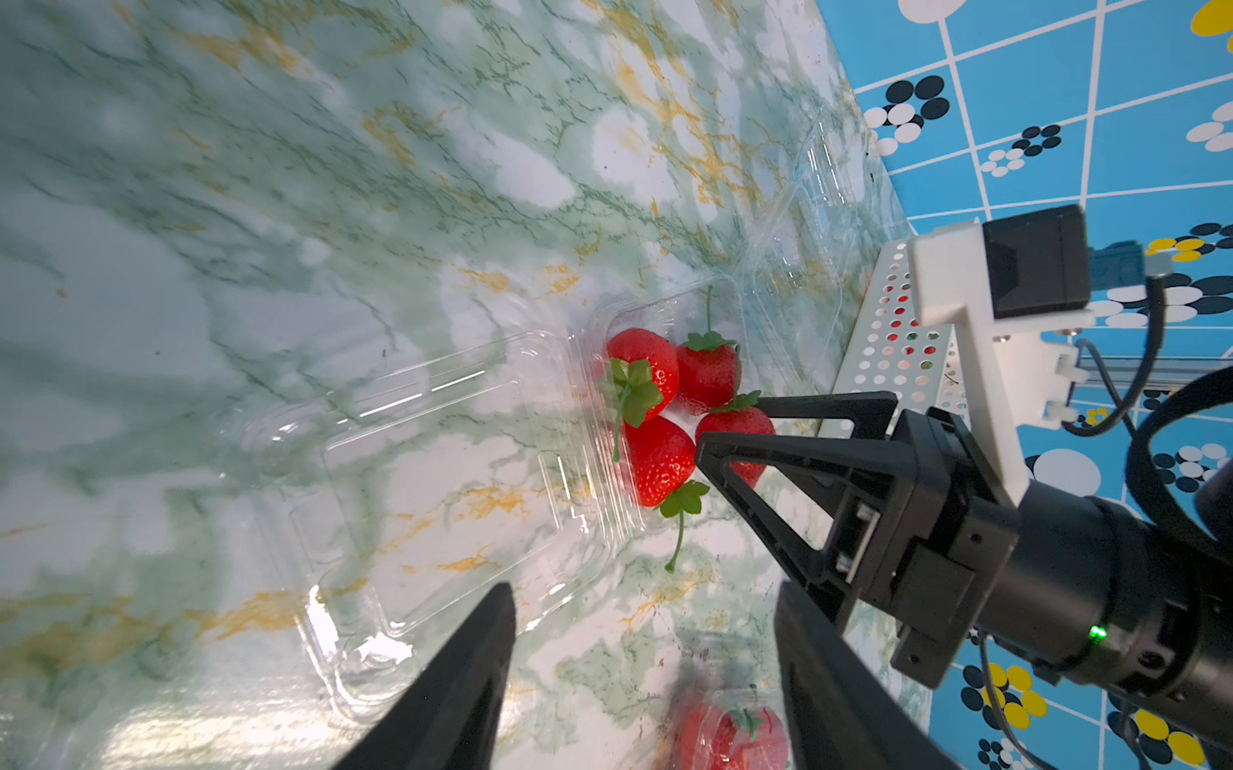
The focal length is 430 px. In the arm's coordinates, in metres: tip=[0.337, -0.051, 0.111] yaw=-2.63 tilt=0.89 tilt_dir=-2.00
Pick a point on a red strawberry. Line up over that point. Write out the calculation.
Red strawberry: pixel (657, 346)
Where the gripper would land: (456, 507)
Offset right in the picture ≈ 0.075 m
Offset up in the picture ≈ 0.059 m
Picture right, in the arm's axes = (cos(yaw), sin(yaw)) = (cos(-2.63), sin(-2.63)) = (-0.872, -0.490)
Picture up, in the arm's axes = (-sin(yaw), cos(yaw)) = (0.490, -0.872)
Move = offset right × picture right + offset up × picture up = 0.075 × (-0.872, -0.490) + 0.059 × (0.490, -0.872) = (-0.036, -0.088) m
Target = tip + move = (0.337, -0.051) + (-0.036, -0.088) = (0.301, -0.139) m
Length of the move = √((-0.036)² + (-0.088)²) = 0.095 m
Lined up to begin with (within 0.02 m)? 0.095 ≥ 0.02, so no
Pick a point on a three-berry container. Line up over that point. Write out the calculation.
Three-berry container: pixel (434, 482)
Where the gripper would land: (456, 507)
Offset right in the picture ≈ -0.009 m
Offset up in the picture ≈ 0.011 m
Picture right, in the arm's axes = (cos(yaw), sin(yaw)) = (cos(-2.63), sin(-2.63)) = (-0.872, -0.490)
Picture up, in the arm's axes = (-sin(yaw), cos(yaw)) = (0.490, -0.872)
Move = offset right × picture right + offset up × picture up = -0.009 × (-0.872, -0.490) + 0.011 × (0.490, -0.872) = (0.013, -0.005) m
Target = tip + move = (0.337, -0.051) + (0.013, -0.005) = (0.350, -0.056) m
Length of the move = √(0.013² + (-0.005)²) = 0.014 m
Lined up to begin with (within 0.02 m)? 0.014 < 0.02, so yes
